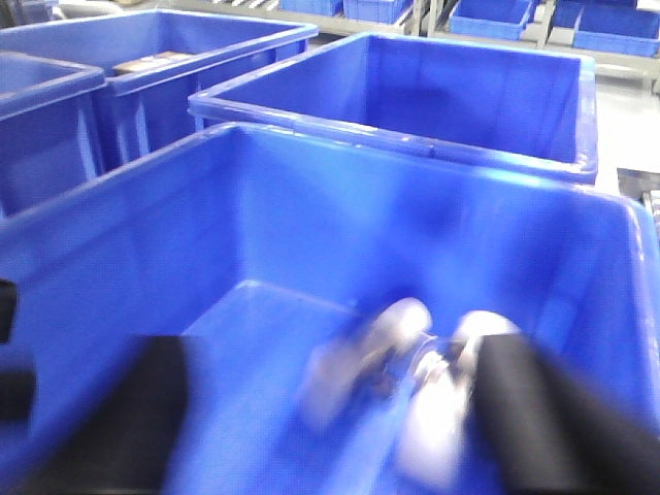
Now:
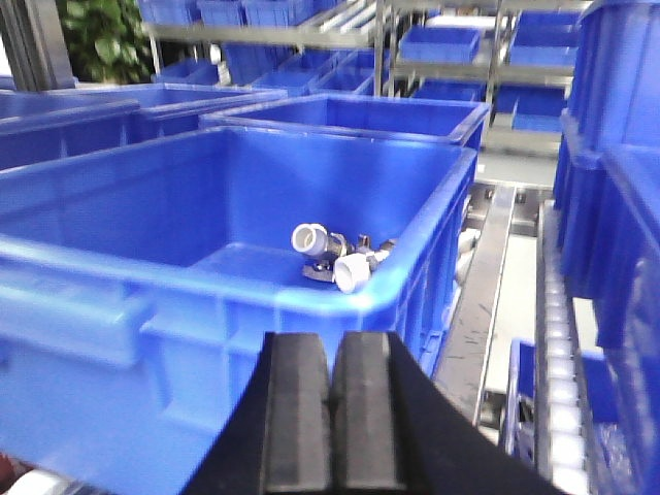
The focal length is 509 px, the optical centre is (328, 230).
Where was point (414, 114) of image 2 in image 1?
[488, 63]
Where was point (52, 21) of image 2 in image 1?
out of view
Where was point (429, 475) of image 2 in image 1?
on the gripper
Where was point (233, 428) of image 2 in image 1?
on the gripper
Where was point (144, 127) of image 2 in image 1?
[119, 107]
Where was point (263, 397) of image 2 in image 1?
on the gripper
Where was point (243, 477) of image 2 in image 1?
on the gripper
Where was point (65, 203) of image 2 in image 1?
out of view
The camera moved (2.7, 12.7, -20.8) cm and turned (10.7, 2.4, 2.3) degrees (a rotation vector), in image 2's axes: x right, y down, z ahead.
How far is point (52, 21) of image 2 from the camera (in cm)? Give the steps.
Same point in image 1: out of view, so can't triangulate
Depth by eye ≈ 106.1 cm
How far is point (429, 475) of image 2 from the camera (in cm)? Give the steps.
Same point in image 1: it moves with the camera, so can't triangulate
Depth by eye ≈ 6.9 cm
